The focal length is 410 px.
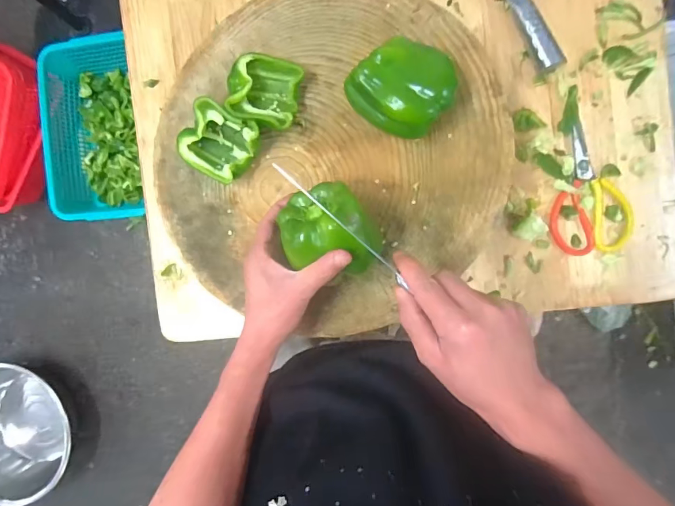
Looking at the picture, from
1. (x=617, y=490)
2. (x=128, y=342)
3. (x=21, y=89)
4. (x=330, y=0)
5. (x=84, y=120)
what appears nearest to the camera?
(x=617, y=490)

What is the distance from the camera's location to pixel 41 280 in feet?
4.72

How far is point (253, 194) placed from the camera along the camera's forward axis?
0.50m

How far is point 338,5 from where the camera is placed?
47.8cm

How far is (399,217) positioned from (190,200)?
25.4 centimetres

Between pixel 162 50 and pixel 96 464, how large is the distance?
5.022 feet

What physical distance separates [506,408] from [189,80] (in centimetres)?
47.8

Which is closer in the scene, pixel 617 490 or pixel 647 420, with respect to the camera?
pixel 617 490

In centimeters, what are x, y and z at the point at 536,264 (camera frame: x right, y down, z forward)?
(28.4, 1.6, 62.1)

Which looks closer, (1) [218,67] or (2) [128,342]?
(1) [218,67]

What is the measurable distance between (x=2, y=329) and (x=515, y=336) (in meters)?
1.79

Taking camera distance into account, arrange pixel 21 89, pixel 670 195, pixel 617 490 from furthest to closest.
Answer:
pixel 21 89, pixel 670 195, pixel 617 490

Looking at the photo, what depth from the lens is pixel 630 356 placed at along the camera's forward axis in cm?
136.0

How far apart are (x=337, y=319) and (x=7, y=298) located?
1.60 m

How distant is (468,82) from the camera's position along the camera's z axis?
1.543ft

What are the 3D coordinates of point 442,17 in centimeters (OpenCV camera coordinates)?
(11.4, -26.0, 46.7)

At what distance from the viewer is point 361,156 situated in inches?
19.33

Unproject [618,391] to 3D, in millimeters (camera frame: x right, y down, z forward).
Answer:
(828, 413, 1304)

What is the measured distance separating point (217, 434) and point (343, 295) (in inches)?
8.02

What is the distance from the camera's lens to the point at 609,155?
1.991 ft

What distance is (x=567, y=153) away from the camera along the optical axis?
0.61m

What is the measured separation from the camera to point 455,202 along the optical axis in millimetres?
480

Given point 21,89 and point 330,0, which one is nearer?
point 330,0
